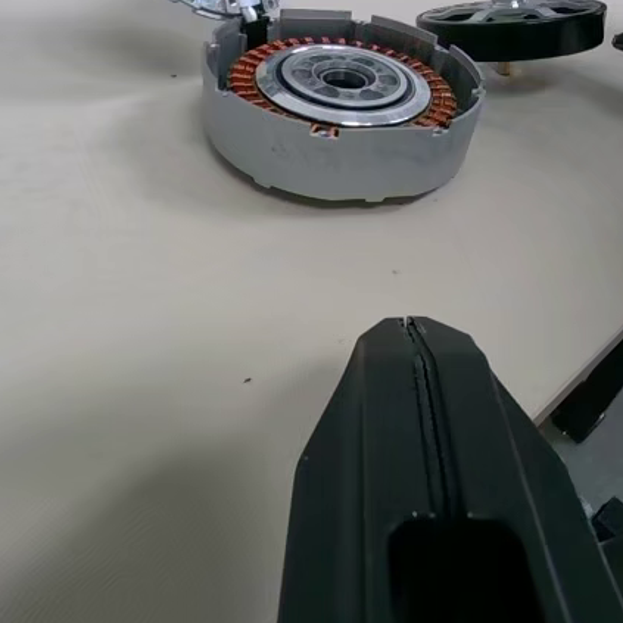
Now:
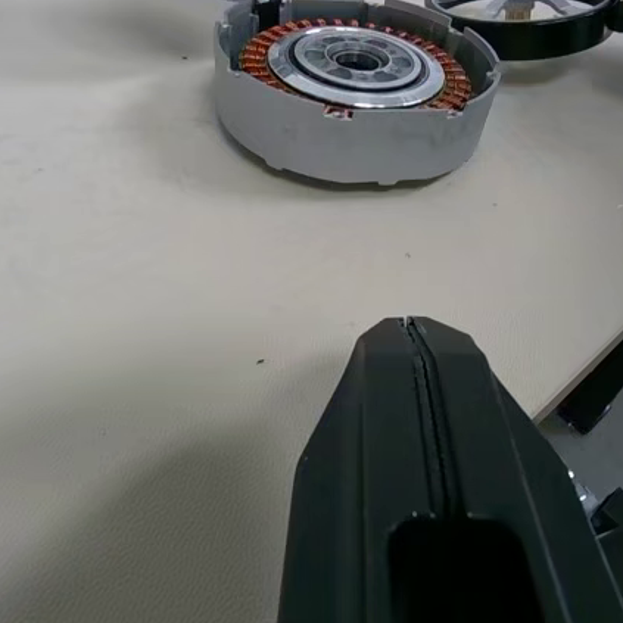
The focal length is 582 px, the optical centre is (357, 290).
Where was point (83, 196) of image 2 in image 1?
[72, 215]
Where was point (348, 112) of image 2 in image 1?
[334, 131]
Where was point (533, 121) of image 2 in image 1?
[520, 136]
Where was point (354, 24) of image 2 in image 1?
[341, 42]
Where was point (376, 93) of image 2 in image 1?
[363, 111]
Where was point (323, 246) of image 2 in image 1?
[311, 263]
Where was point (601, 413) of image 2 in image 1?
[595, 421]
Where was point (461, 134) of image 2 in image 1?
[448, 151]
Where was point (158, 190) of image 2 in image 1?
[147, 209]
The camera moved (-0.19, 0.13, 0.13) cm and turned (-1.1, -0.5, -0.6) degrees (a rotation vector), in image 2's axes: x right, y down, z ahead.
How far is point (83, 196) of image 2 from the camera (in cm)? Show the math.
Same point in image 1: (72, 215)
Lens distortion: small
Corrected for the turn = (72, 215) rotated by (1.1, 0.5, 0.6) degrees = (78, 201)
Parallax in x = 78 − 83 = -5 px, too small to triangulate
Depth by eye ≈ 16.2 cm
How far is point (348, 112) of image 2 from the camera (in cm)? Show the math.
Same point in image 1: (334, 131)
Lens distortion: small
Corrected for the turn = (334, 131) rotated by (1.1, 0.5, 0.6) degrees = (341, 119)
Parallax in x = 341 − 348 = -7 px, too small to triangulate
Depth by eye ≈ 16.1 cm
